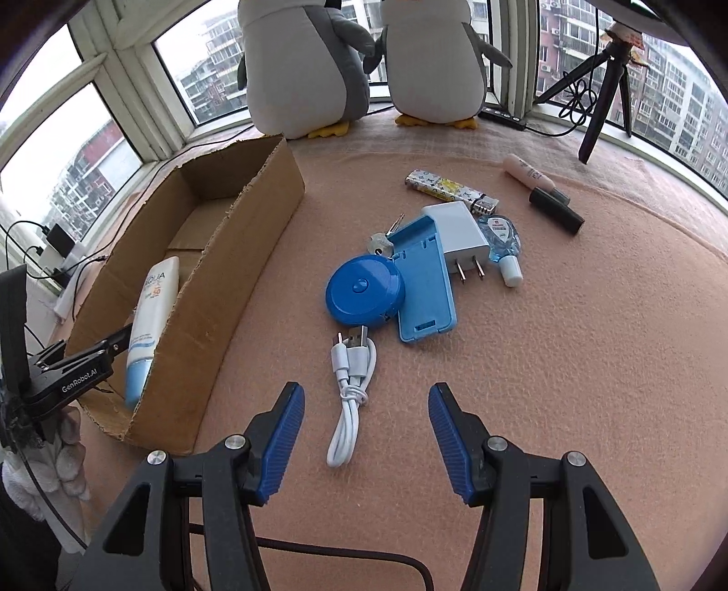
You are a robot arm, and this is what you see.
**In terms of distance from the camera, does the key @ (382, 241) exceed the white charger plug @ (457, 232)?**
Yes.

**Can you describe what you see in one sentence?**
A group of small items, including a white charger, a bundled white cable and blue plastic objects, lies on a pinkish-brown covered surface beside an open box holding a white tube, with two plush penguins by the windows behind.

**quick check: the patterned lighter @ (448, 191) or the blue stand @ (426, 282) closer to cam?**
The blue stand.

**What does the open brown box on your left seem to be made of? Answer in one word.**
Cardboard

